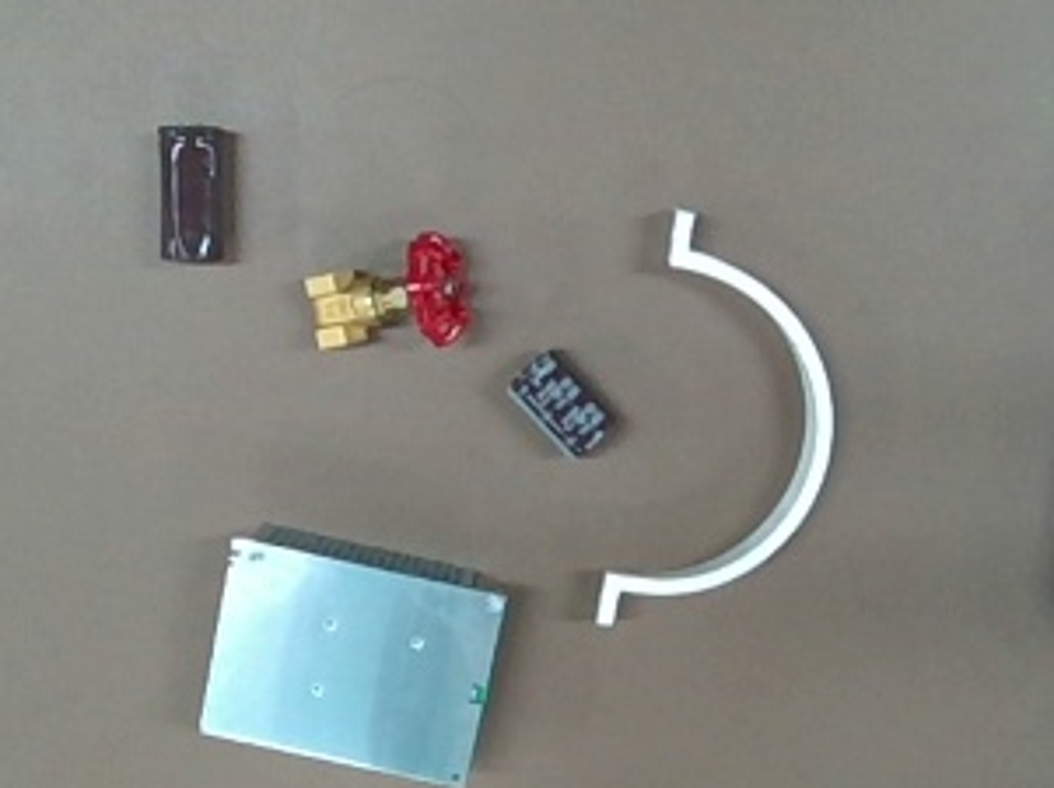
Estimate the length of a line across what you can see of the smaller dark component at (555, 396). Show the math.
Real size: about 5.3 cm
Edge pixels: (523, 361), (601, 446)
Size in the image = sqrt((601 - 523)^2 + (446 - 361)^2) = 115 px
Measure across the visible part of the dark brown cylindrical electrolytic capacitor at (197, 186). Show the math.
Real size: about 6.3 cm
Edge pixels: (197, 127), (197, 264)
Size in the image = 264 - 127 = 137 px
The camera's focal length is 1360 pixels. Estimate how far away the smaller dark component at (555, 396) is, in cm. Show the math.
Depth = focal length * real size / size in the image = 1360 * 5.3 / 115 = 62.7 cm
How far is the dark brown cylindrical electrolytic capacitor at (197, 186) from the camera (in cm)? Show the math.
Depth = focal length * real size / size in the image = 1360 * 6.3 / 137 = 62.5 cm
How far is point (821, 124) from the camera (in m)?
0.629
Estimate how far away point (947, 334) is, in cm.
64.2
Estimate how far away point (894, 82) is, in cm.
62.5
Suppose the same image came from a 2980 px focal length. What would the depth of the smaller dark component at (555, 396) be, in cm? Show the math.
Depth = focal length * real size / size in the image = 2980 * 5.3 / 115 = 137.3 cm
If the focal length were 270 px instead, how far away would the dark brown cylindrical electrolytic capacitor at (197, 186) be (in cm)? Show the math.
Depth = focal length * real size / size in the image = 270 * 6.3 / 137 = 12.4 cm
